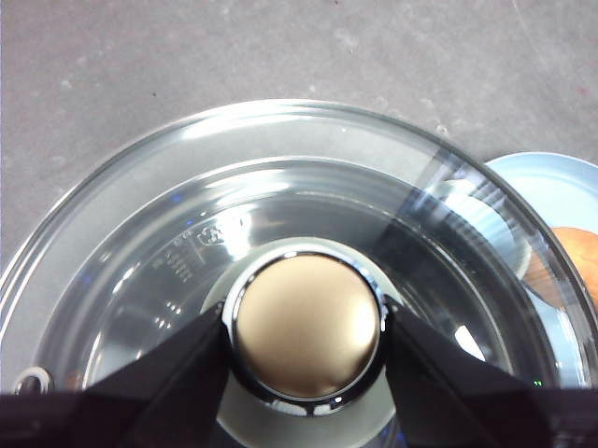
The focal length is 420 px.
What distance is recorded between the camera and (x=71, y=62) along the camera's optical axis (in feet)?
1.444

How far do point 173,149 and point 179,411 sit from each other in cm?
12.0

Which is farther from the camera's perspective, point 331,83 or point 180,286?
point 331,83

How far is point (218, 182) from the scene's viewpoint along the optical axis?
179mm

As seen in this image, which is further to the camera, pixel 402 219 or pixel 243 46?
pixel 243 46

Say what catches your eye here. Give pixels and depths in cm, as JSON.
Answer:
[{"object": "knob", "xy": [307, 325], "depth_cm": 10.5}]

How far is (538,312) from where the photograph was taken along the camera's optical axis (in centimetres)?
15.8

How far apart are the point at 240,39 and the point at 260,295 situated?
1.373 ft

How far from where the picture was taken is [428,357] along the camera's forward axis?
0.091 m

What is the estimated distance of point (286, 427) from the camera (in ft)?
0.373

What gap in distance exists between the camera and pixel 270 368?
102 mm

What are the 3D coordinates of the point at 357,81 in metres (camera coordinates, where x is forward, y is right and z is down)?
(0.441, 0.053, -0.149)

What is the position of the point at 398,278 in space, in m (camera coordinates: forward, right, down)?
(0.171, 0.037, 0.022)

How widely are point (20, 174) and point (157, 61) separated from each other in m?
0.172

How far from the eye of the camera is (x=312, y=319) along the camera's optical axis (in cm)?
10.5

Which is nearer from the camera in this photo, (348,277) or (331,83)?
(348,277)

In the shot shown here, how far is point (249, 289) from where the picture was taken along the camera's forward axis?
10.8cm

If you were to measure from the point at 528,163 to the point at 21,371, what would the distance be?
0.395 m
